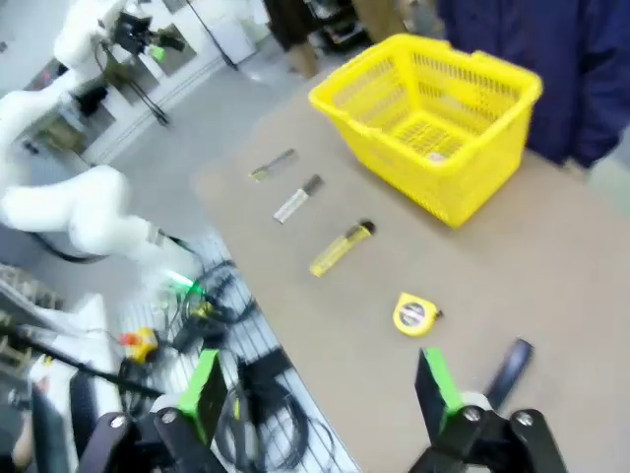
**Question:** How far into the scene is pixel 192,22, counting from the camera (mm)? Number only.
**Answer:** 3260

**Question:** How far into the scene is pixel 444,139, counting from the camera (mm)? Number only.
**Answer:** 672

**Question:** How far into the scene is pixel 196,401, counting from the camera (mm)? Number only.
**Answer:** 99

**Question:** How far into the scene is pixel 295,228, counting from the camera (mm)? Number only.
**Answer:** 812

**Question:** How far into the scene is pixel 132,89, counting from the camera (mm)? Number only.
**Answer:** 3409

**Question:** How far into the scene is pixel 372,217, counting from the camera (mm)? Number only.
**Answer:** 703

